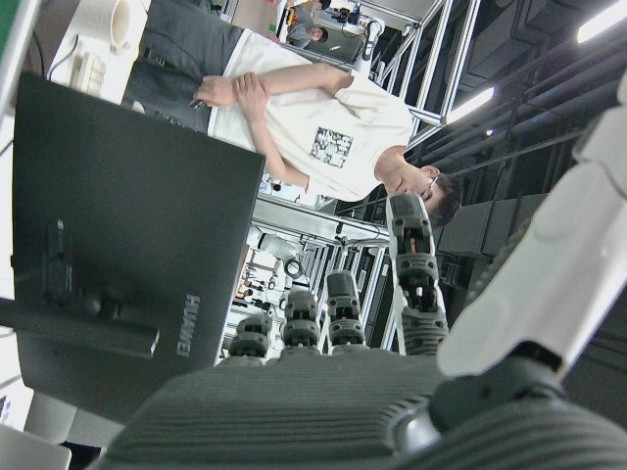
### For point column 555, row 399 and point column 119, row 119, whose distance to the camera is larger?
point column 119, row 119

### Tell me the distance between point column 583, row 136 and point column 555, row 399. Answer in m. Leave out the unit.
0.047

### Estimate how far point column 285, row 407 lies from point column 275, row 107 in the physical scene. Answer in m. Leave out the unit.
1.532

### Distance of point column 285, row 407 from the lens, in m? Leave out the unit.
0.080

### Determine the distance from point column 90, row 386 to point column 119, row 119. Answer in m. Leave out the unit.
0.452

